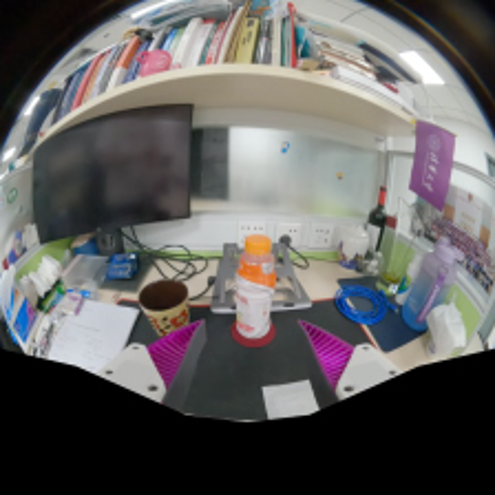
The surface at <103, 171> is 315 mm above the table.
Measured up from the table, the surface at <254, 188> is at 225 mm.
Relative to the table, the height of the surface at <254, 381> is 0 mm.
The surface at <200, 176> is 260 mm above the table.
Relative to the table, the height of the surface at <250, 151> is 334 mm.
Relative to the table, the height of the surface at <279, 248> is 74 mm.
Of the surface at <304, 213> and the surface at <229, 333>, the surface at <229, 333> is lower.
